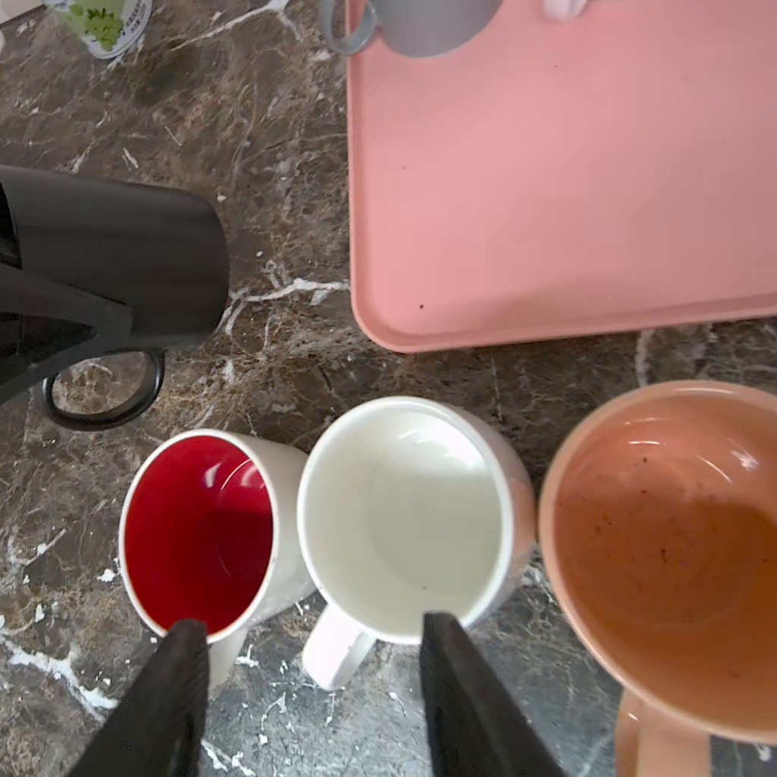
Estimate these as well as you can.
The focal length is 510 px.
Input: If the hand sits mid-frame, which side of it, right or left, has less room to spare because of the orange mug?
Output: Right.
Input: When handing tools across in bottom-to-top image order, which of the handle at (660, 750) or the orange mug passes over last?
Output: The orange mug.
